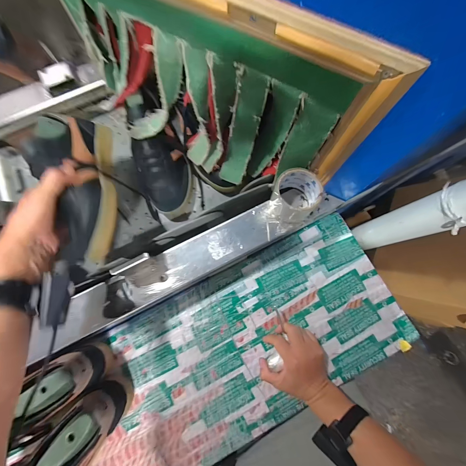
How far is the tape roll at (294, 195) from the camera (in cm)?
46.5
